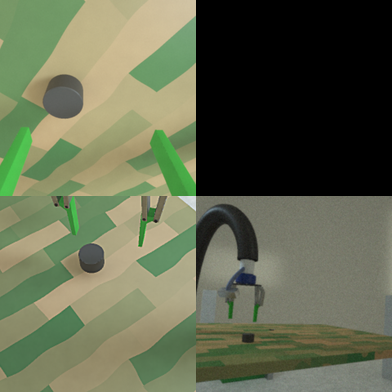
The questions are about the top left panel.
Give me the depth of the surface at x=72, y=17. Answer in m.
It's roughly 0.134 m from the lens.
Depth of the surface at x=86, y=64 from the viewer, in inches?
Roughly 6.3 in from the viewpoint.
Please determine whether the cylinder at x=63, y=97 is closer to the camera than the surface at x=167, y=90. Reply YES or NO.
YES
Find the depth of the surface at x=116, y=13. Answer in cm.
That's 13.6 cm.
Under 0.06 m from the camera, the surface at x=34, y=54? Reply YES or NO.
NO
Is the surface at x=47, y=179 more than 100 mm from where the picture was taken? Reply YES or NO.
YES
